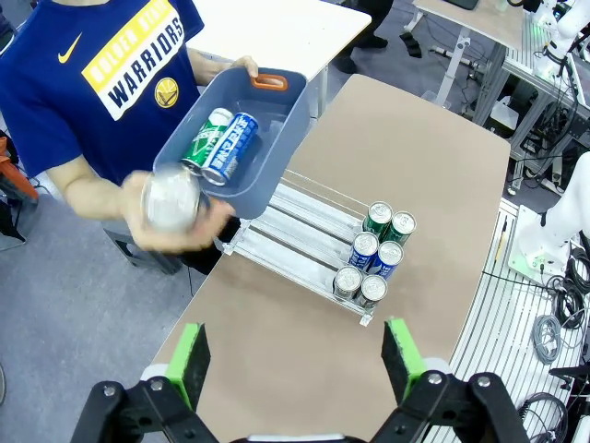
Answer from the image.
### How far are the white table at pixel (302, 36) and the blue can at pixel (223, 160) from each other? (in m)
0.907 m

